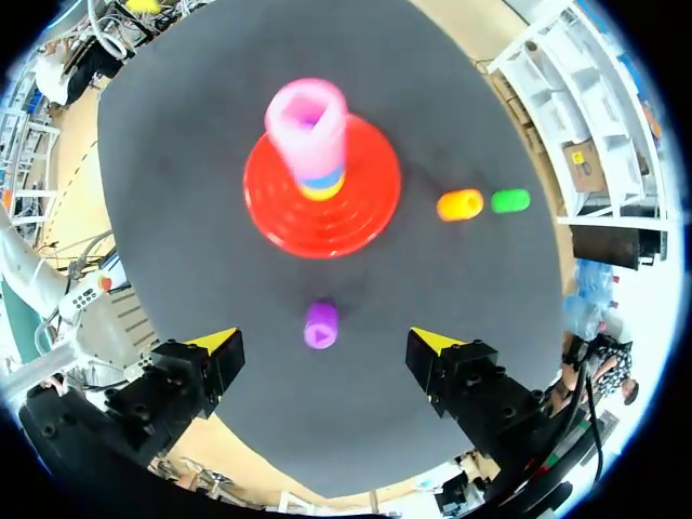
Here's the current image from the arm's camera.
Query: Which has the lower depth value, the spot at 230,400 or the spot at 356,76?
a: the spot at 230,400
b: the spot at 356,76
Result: b
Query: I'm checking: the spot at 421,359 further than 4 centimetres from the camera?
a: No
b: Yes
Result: b
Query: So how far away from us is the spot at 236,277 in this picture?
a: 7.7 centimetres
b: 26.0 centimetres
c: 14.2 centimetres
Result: b
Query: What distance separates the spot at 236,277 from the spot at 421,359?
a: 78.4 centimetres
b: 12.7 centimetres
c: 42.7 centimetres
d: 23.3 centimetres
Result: d
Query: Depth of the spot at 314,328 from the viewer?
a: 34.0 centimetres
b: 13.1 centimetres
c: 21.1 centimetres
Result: c
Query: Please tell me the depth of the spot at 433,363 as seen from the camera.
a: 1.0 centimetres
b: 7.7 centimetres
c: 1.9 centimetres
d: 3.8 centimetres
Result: b
